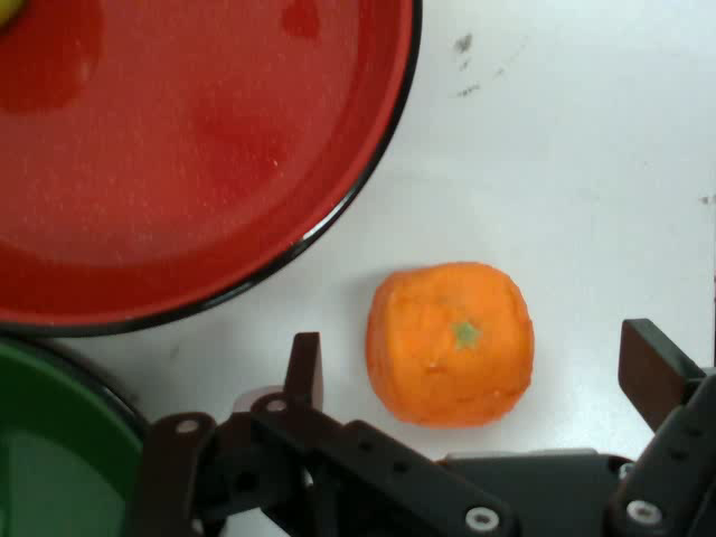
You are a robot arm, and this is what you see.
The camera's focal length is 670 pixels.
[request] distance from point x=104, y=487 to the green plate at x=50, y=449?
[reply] 23 mm
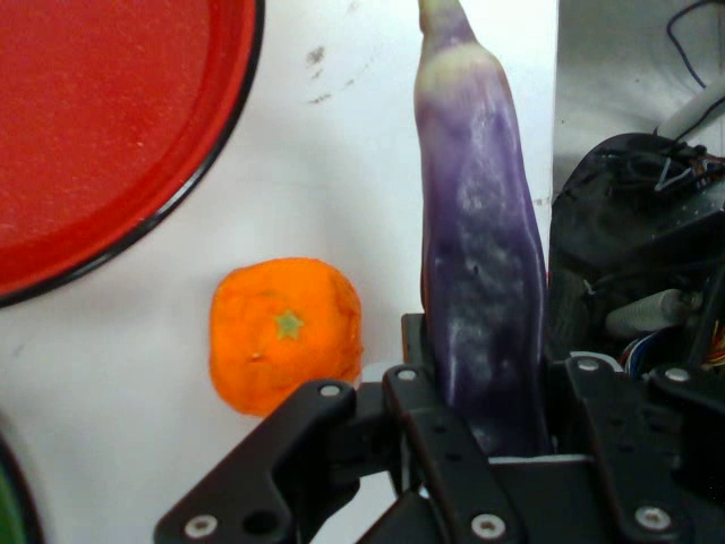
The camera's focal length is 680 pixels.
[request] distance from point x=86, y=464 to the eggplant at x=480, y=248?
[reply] 177 mm
